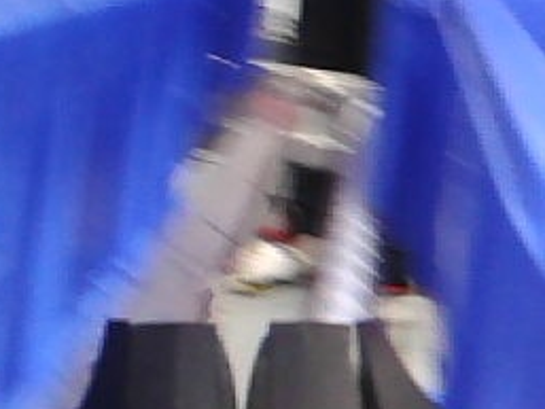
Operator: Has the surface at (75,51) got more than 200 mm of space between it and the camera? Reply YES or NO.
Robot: YES
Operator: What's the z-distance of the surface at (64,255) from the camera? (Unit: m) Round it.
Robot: Approximately 0.41 m
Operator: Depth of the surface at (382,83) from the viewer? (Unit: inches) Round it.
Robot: Approximately 25 in
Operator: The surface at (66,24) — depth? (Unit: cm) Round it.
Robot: Approximately 36 cm
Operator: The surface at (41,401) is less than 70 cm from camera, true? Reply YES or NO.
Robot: YES
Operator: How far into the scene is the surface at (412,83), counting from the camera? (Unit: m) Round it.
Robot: Approximately 0.60 m
